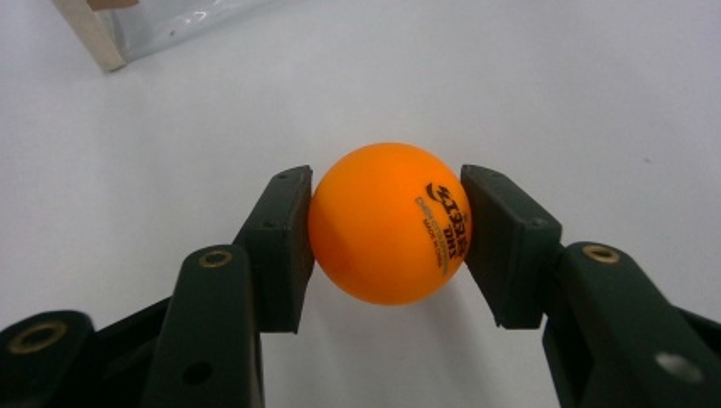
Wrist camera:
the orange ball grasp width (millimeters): 40
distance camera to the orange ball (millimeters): 85
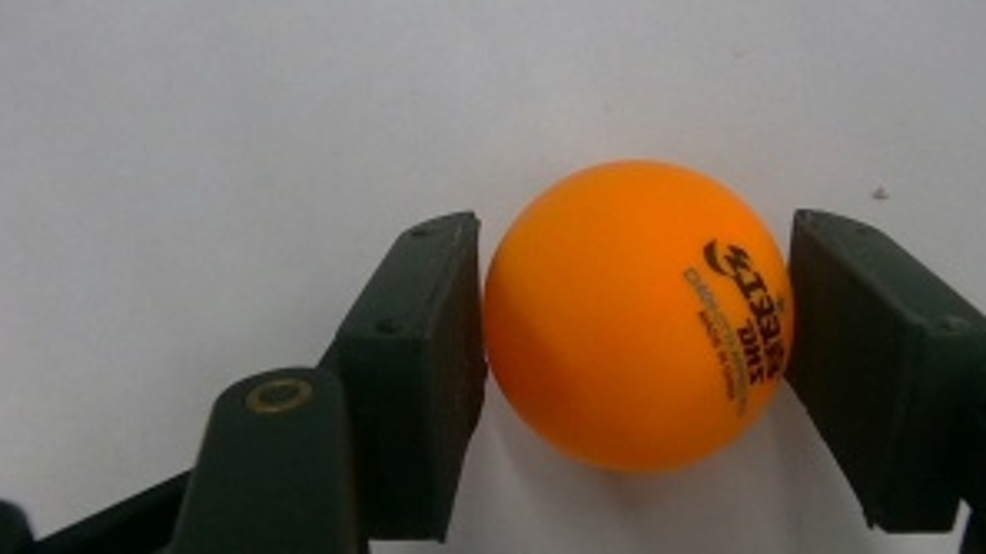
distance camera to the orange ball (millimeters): 77
